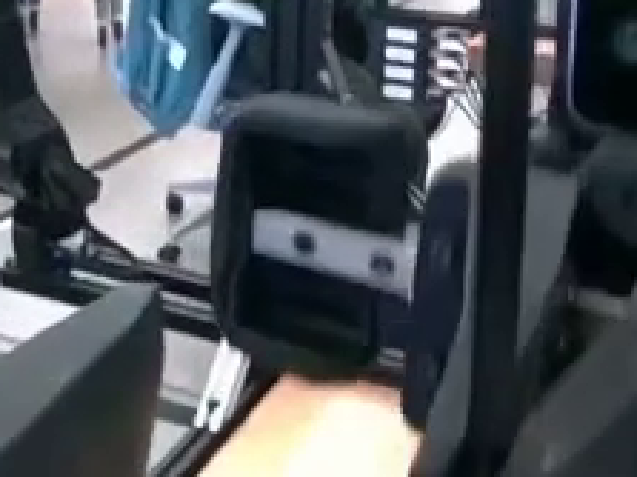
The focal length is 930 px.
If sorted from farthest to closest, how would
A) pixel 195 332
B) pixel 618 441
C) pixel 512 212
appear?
pixel 195 332, pixel 618 441, pixel 512 212

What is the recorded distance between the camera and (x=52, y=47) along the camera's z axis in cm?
499.7

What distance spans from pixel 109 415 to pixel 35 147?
754 millimetres

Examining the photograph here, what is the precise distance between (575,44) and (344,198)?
0.203ft

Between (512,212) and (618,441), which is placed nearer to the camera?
(512,212)

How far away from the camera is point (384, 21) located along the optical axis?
2042mm

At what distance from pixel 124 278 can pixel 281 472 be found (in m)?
0.287

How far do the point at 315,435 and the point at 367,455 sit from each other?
0.041m

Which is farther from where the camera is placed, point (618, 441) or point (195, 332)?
point (195, 332)

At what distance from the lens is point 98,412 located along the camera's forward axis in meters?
0.085

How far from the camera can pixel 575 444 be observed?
12.2 centimetres

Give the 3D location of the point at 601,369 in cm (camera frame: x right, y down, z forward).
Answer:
(4.0, 1.9, 13.3)

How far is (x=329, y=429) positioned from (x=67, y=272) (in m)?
0.305

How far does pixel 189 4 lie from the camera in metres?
2.139

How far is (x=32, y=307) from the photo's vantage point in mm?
2519

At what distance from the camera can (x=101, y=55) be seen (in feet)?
16.046

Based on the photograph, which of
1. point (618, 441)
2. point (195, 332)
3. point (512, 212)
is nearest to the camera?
point (512, 212)

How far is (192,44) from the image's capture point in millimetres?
2213

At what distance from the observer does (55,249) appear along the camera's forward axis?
840 mm

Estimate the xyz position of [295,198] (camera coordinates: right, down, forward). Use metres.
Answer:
(-0.005, -0.010, 0.218)

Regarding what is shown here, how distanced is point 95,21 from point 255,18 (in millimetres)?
3394

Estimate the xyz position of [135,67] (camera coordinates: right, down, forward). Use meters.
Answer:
(-0.476, -0.448, 2.393)
